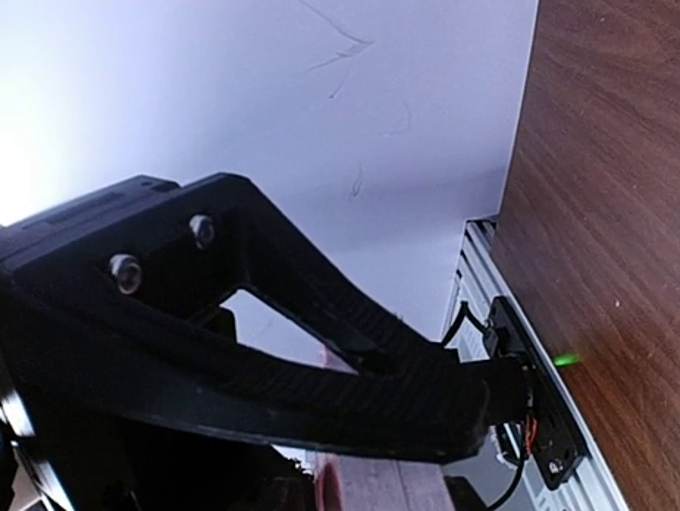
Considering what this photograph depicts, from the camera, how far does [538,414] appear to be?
405 mm

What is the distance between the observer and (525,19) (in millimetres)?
429

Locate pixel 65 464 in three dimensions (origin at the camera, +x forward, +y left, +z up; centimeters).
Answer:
(8.9, 5.8, -4.5)

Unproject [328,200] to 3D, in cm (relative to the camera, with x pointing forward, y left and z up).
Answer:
(55.0, 1.3, 6.1)

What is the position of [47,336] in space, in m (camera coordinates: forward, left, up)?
(0.069, 0.047, -0.013)

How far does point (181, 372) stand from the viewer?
6.8 cm

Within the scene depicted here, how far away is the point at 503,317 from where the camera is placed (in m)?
0.479

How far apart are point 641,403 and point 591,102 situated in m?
0.218

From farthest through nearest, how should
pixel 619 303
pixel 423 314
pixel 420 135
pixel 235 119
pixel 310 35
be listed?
pixel 423 314, pixel 420 135, pixel 235 119, pixel 310 35, pixel 619 303

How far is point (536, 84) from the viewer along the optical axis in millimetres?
398

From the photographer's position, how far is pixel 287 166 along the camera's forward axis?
20.39 inches

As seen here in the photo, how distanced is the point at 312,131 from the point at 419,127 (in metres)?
0.112

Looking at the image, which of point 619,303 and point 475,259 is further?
point 475,259

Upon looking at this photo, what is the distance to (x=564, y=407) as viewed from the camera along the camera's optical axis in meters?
0.373

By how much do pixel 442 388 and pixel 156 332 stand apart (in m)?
0.044

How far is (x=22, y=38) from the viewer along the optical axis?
39.4cm

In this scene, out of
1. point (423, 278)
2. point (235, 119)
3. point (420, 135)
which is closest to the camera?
point (235, 119)

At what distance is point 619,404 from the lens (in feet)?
1.001

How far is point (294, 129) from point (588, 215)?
29.5cm

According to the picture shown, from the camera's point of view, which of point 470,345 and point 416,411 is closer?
point 416,411

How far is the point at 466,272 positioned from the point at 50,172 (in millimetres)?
503

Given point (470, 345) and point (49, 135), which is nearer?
point (49, 135)

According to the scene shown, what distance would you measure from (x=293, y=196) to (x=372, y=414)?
48.5cm
